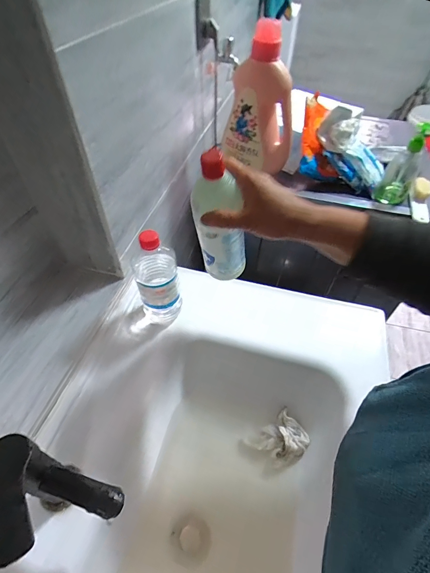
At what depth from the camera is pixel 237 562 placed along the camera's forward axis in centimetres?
52.5

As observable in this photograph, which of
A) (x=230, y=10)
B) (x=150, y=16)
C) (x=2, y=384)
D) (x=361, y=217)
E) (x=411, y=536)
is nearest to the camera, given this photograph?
(x=411, y=536)

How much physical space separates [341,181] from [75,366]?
0.681 metres

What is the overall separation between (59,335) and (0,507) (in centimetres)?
26.6

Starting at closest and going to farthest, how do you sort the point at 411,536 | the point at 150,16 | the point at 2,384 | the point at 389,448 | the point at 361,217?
the point at 411,536
the point at 389,448
the point at 361,217
the point at 2,384
the point at 150,16

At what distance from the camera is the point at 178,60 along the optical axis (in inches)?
25.65

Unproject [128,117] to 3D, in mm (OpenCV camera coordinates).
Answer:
(-136, -265, 493)

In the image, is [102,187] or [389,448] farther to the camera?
[102,187]

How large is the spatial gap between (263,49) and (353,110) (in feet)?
0.924

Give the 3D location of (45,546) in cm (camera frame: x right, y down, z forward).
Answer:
(-19.6, 30.1, 36.4)

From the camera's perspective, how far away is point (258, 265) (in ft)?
3.107

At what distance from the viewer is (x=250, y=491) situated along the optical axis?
0.516m

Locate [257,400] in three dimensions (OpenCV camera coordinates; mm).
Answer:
(74, 198, 544)

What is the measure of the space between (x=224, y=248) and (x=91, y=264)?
29.9 cm

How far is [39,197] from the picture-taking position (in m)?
0.485

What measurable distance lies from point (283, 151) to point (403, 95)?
147.7 cm

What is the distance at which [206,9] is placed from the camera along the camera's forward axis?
0.654m

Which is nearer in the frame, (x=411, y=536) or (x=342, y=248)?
(x=411, y=536)

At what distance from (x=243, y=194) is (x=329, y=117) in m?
0.503

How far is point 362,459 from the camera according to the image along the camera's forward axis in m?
0.251

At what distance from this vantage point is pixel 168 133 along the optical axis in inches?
25.93

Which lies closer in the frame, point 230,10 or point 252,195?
point 252,195

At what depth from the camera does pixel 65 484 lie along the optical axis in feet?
1.056
